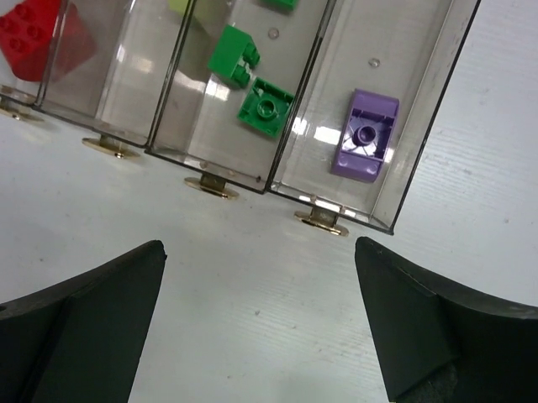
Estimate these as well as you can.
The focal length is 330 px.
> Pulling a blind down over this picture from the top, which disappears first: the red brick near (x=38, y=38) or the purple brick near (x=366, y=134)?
the red brick
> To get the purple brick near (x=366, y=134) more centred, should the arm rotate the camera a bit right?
yes
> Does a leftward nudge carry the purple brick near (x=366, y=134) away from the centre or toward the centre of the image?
toward the centre
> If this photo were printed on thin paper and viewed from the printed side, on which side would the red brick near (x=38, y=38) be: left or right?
left
